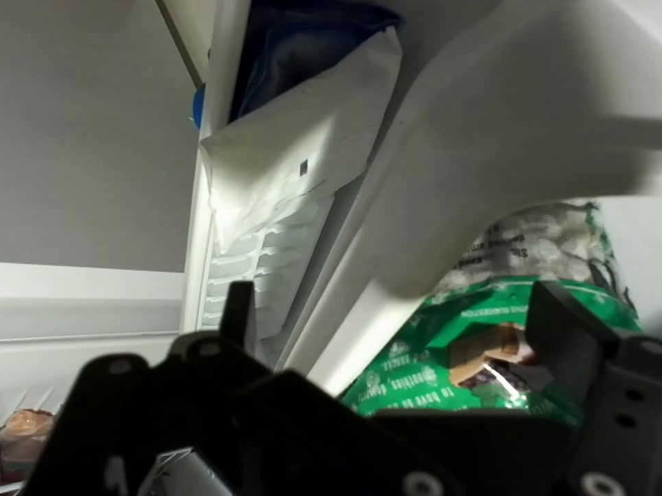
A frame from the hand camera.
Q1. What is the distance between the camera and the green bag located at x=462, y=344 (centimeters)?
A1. ~18.9 centimeters.

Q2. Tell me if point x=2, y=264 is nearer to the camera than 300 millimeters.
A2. No.

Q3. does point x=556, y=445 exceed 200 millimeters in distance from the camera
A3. No.

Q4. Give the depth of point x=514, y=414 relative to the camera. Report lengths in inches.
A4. ~3.9 inches.

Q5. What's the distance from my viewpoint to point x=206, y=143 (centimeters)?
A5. ~26.9 centimeters.

